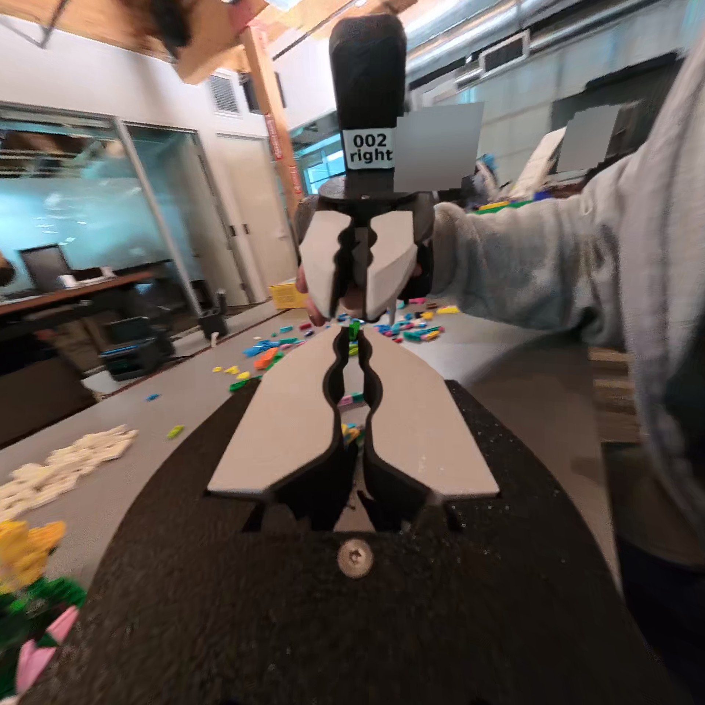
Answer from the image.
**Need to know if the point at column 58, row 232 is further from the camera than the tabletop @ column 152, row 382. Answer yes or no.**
yes

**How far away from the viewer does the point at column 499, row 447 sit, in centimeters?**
7.3

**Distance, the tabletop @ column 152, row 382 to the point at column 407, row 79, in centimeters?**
611.9

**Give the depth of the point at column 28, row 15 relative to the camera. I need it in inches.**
101.9

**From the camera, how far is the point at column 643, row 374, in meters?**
0.194

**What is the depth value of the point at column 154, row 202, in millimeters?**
3493

